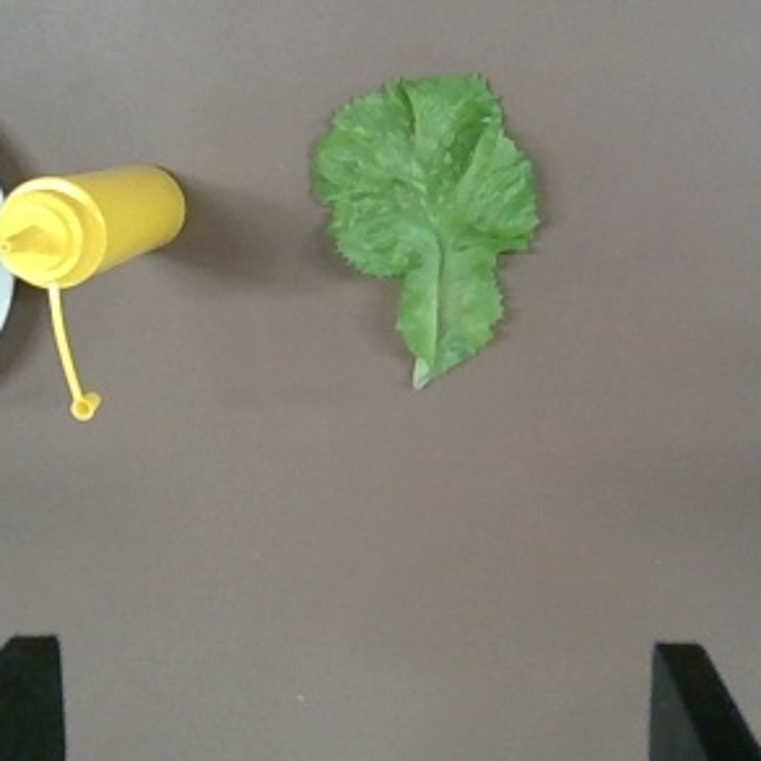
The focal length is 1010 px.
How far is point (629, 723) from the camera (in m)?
0.61
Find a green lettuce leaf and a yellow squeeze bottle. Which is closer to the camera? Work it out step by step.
Green lettuce leaf: pixel (422, 180), depth ~ 54.0 cm
Yellow squeeze bottle: pixel (66, 229), depth ~ 41.5 cm
Depths: 41.5 < 54.0
Closer to the camera: yellow squeeze bottle
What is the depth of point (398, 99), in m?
0.54
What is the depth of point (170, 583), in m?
0.60
